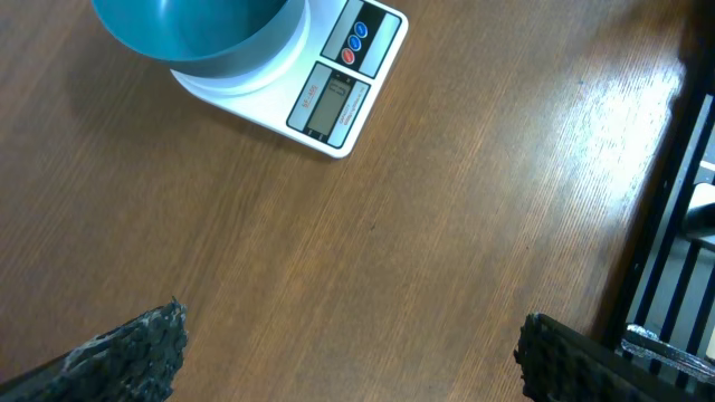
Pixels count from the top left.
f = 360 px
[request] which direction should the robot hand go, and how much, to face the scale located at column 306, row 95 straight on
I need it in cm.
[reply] 4.7 cm to the left / 1.4 cm up.
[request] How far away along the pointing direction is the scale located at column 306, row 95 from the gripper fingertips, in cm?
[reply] 26.7 cm.
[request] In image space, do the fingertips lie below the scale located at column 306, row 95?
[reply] Yes.
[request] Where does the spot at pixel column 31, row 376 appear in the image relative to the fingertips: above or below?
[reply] Below.
